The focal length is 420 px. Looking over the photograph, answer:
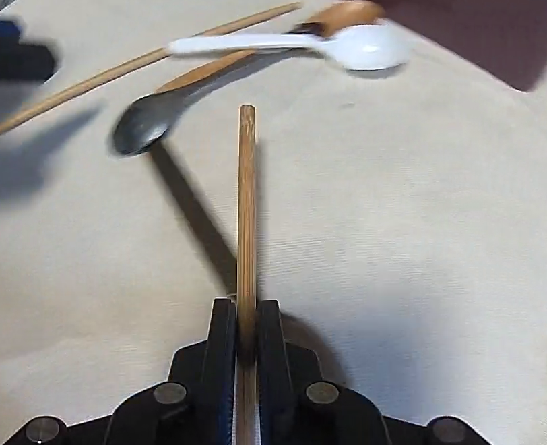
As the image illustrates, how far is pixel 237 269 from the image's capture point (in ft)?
0.476

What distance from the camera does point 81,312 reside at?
0.478 ft

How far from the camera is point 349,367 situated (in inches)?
5.39

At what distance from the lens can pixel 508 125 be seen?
0.192 metres

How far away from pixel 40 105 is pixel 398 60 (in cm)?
20.0

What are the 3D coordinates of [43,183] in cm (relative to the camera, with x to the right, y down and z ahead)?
(-10.9, -1.8, 17.5)

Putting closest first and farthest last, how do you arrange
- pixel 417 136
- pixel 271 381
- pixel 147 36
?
pixel 271 381, pixel 417 136, pixel 147 36

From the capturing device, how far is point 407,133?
0.188 m

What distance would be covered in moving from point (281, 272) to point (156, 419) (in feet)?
0.295

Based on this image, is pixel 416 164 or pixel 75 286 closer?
pixel 75 286

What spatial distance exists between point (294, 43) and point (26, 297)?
180mm

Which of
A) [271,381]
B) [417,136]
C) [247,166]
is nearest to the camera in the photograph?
[271,381]

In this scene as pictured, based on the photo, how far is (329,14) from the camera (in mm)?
221

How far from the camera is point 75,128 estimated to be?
0.191 meters

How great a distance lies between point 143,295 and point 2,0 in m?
1.577

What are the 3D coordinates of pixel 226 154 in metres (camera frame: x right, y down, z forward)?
(-0.021, -0.030, 0.182)

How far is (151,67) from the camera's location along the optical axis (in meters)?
0.213

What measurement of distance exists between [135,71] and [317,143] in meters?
0.111

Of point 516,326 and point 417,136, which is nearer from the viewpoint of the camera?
point 516,326

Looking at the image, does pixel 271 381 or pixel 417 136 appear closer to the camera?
pixel 271 381

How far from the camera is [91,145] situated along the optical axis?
0.186 metres

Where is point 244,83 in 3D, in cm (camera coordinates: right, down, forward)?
(-1.4, -7.1, 20.3)

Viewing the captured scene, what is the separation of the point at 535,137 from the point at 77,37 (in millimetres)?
284
